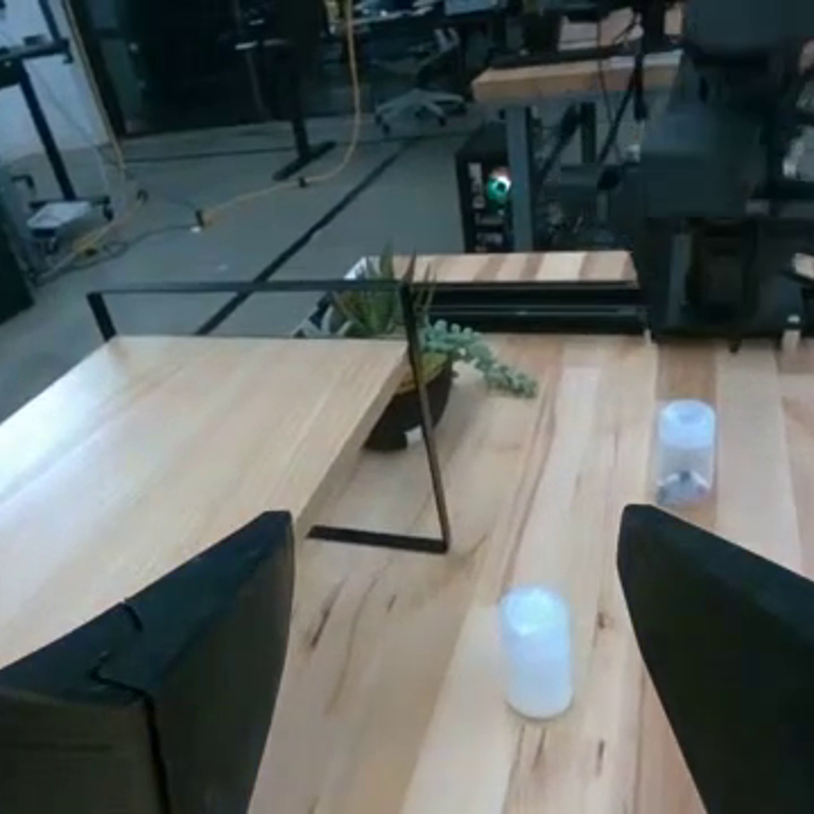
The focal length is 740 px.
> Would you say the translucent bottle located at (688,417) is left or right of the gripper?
Right.
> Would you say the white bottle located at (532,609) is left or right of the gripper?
Right.
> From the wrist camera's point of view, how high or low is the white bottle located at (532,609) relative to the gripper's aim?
5.6 inches down.
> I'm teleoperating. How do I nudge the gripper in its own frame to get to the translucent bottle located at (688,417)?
6.8 inches right; 3.8 inches down; 12.6 inches forward.
